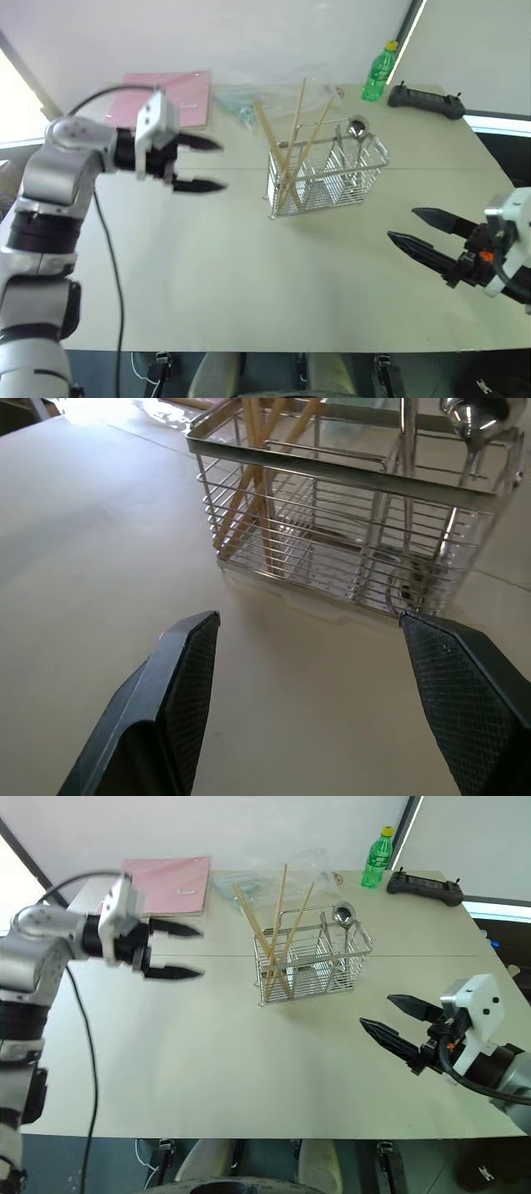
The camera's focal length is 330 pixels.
Prompt: How much extra depth does the chopsticks at (249,473) have over the spot at (190,767)?
Response: 0.205 metres

Prompt: How much extra depth does the spot at (147,454) have over the spot at (340,601)?
Response: 0.245 metres

Prompt: How much extra depth does the spot at (217,578) have over the spot at (234,446)?
Response: 0.125 metres

Prompt: How much extra depth does the spot at (88,426) have over the spot at (437,689)?
Response: 0.561 metres

Prompt: Estimate how far the spot at (88,426) lies from the chopsticks at (249,473) in the physical scene.
Response: 0.545 metres

